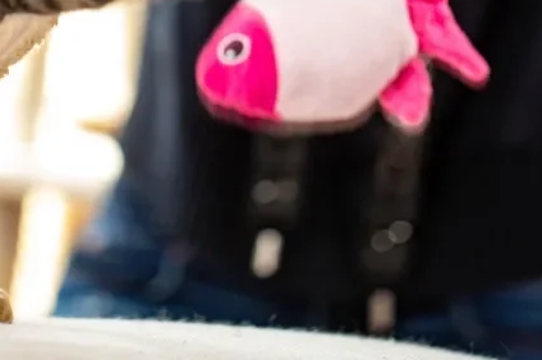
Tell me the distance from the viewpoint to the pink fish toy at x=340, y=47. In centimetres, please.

I'd say 68.5 centimetres.

